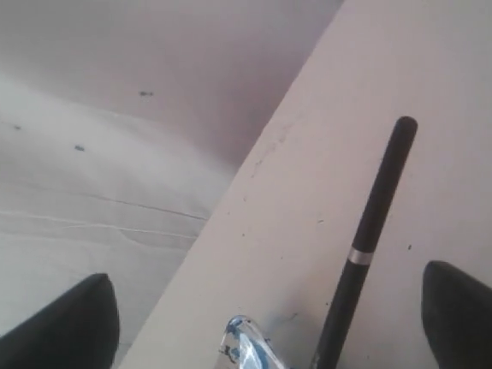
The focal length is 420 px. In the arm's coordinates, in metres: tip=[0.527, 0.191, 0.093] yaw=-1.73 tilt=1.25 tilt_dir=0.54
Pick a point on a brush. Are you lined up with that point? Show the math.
Brush: pixel (371, 219)
Spot straight below the gripper: (478, 331)
Error right in the image ≈ -0.007 m
Error up in the image ≈ 0.039 m
Image right, in the arm's axes = (cos(yaw), sin(yaw)) = (cos(-1.73), sin(-1.73)) = (-0.159, -0.987)
Image up, in the arm's axes = (-sin(yaw), cos(yaw)) = (0.987, -0.159)
Move = error right · image right + error up · image up = -0.007 · (-0.159, -0.987) + 0.039 · (0.987, -0.159) = (0.040, 0.001) m
New position = tip + move = (0.527, 0.191) + (0.040, 0.001) = (0.567, 0.192) m
Distance to move = √(0.040² + 0.001²) = 0.040 m
Lined up (within 0.02 m)? 0.040 ≥ 0.02, so no
